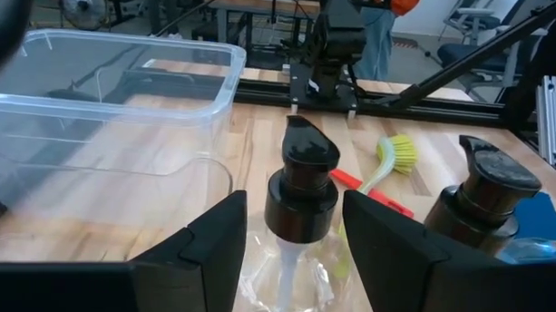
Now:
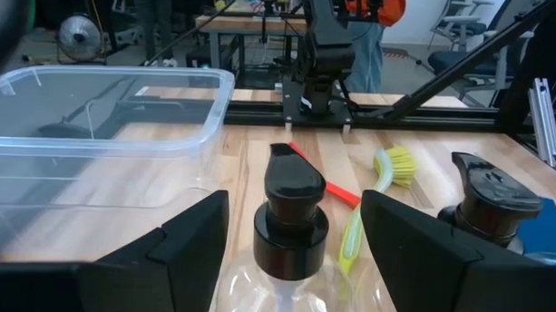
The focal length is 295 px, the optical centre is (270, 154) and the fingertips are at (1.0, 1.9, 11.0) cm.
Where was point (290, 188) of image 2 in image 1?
[307, 155]
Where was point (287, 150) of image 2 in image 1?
[304, 122]
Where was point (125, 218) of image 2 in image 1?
[134, 183]
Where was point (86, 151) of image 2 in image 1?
[99, 115]
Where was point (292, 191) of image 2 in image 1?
[308, 158]
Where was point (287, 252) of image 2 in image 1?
[296, 215]
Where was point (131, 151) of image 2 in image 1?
[142, 116]
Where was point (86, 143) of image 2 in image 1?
[99, 107]
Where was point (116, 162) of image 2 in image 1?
[126, 128]
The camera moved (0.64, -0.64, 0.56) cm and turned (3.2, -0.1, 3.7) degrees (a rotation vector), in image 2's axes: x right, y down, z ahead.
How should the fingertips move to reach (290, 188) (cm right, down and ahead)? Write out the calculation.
Same point in image 1: (307, 155)
Lens distortion: small
Without the rotation = (307, 155) rotated by (-3.2, 0.1, -3.7) degrees = (308, 169)
Shift in y = 169 - 188 = -19 px
Pixels from centre = 169 - 154 = 15 px
Depth = (focal length · move down - pixels from centre · move ahead) / shift = (295 · (-0.64) - 15 · 0.56) / (-19) = (-188.8 - 8.4) / (-19) = -197.2 / (-19) = 10.4 cm
Right of the camera = (x - centre x) · depth / focal length = (290 - 270) · 10.4 / 295 = 0.7 cm
Down from the camera = (y - centre y) · depth / focal length = (188 - 154) · 10.4 / 295 = 1.2 cm
Offset = (right, down, depth) - fingertips = (0.7, 1.2, 10.4) - (1.0, 1.9, 11.0) = (-0.3, -0.7, -0.6) cm
If I closed now, would that point be between the fingertips? yes
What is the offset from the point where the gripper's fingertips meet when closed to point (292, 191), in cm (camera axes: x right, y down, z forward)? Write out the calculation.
Same point in image 1: (308, 158)
Lens distortion: small
Without the rotation = (308, 158) rotated by (-3.2, 0.1, -3.7) degrees = (309, 172)
Shift in y = 172 - 191 = -19 px
Pixels from centre = 172 - 154 = 18 px
Depth = (focal length · move down - pixels from centre · move ahead) / shift = (295 · (-0.64) - 18 · 0.56) / (-19) = (-188.8 - 10.08) / (-19) = -198.88 / (-19) = 10.5 cm
Right of the camera = (x - centre x) · depth / focal length = (292 - 270) · 10.5 / 295 = 0.8 cm
Down from the camera = (y - centre y) · depth / focal length = (191 - 154) · 10.5 / 295 = 1.3 cm
Offset = (right, down, depth) - fingertips = (0.8, 1.3, 10.5) - (1.0, 1.9, 11.0) = (-0.2, -0.6, -0.5) cm
If I closed now, would that point be between the fingertips? yes
